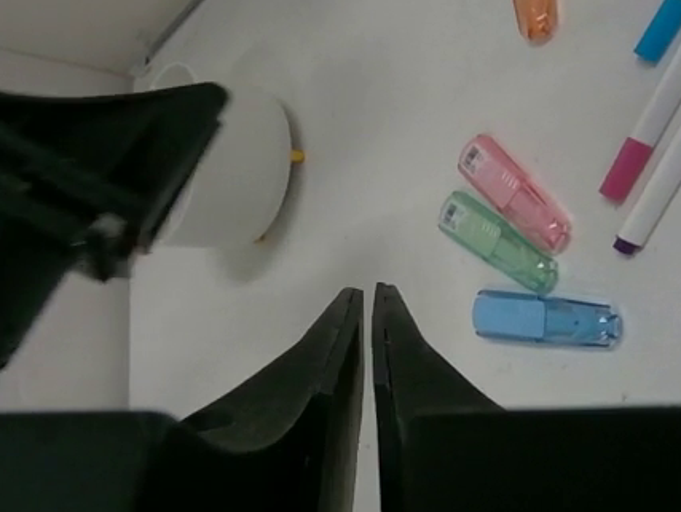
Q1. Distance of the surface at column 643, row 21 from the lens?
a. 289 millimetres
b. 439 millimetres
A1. a.

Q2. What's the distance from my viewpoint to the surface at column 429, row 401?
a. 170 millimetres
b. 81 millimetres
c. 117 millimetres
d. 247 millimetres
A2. b.

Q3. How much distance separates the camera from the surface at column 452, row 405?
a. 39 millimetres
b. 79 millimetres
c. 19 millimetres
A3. b.

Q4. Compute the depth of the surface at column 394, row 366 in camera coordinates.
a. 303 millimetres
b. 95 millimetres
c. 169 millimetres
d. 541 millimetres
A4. b.

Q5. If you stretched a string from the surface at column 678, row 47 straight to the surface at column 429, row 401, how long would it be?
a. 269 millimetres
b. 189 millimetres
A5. a.

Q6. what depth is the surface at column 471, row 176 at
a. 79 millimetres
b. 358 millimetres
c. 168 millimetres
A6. b.

